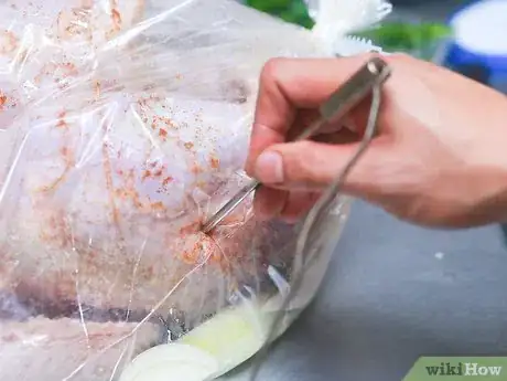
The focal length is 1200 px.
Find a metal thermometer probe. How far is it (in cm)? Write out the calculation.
Position in the image: (327, 115)
Edges: (202, 230), (385, 62)
Size in pixels = sqrt((385 - 202)^2 + (230 - 62)^2) = 248 px
Real size ≈ 11.5 cm
Distance = focal length * real size / size in pixels = 1200 * 11.5 / 248 = 55.6 cm
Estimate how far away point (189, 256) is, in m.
0.657
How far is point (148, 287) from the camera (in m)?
0.656
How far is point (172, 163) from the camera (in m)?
0.656
